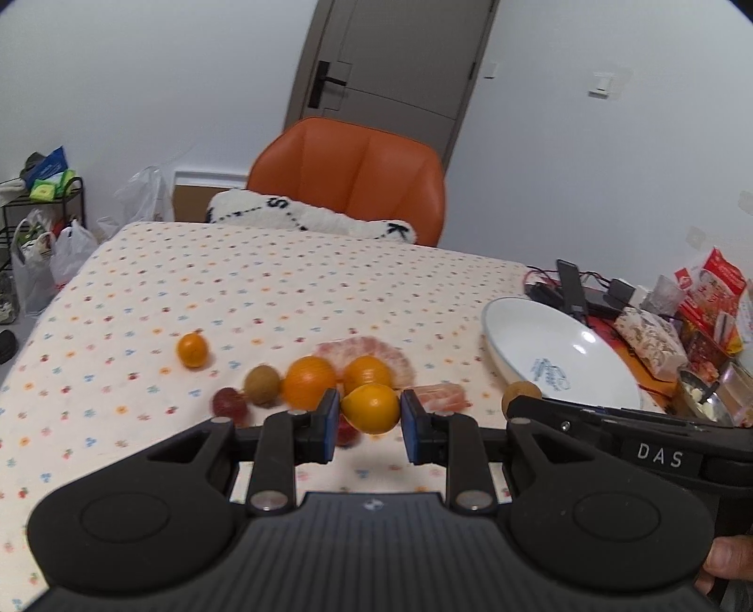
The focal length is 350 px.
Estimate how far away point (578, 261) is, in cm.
104.3
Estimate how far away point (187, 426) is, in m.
0.195
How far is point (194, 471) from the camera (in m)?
0.064
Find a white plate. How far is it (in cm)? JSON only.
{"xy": [534, 342], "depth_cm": 38.9}
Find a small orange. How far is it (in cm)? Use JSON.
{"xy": [309, 377], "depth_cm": 21.6}
